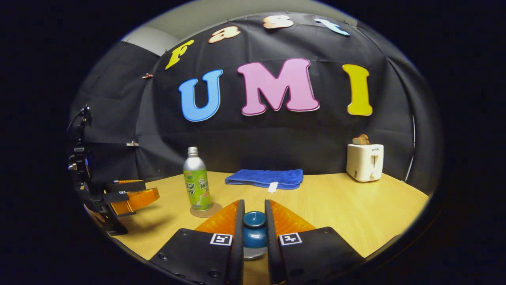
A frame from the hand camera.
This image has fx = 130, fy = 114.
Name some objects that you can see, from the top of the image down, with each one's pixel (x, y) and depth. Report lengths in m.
- pink letter: [293, 75]; 0.500 m
- blue letter: [191, 113]; 0.681 m
- green aluminum bottle: [195, 171]; 0.288 m
- blue towel: [291, 179]; 0.508 m
- brown round coaster: [216, 207]; 0.336 m

